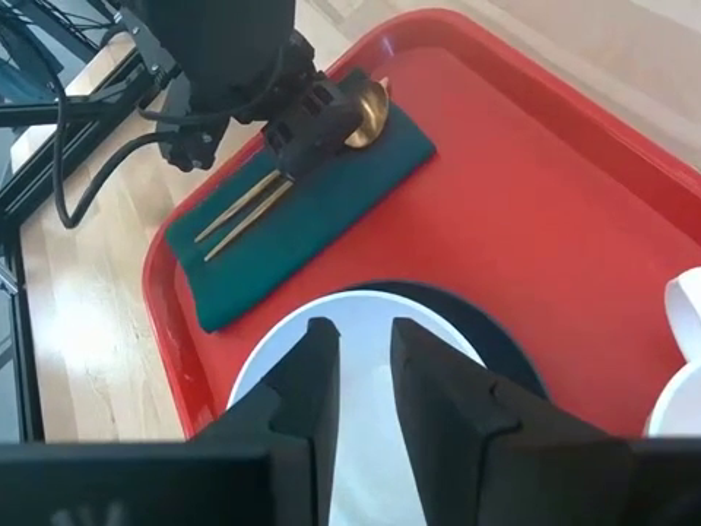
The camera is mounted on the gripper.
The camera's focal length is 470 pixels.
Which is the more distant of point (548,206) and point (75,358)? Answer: point (75,358)
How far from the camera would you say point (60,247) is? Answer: 54.5 cm
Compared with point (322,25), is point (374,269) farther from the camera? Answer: no
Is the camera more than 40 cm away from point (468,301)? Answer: no
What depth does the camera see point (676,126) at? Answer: 28.9 cm
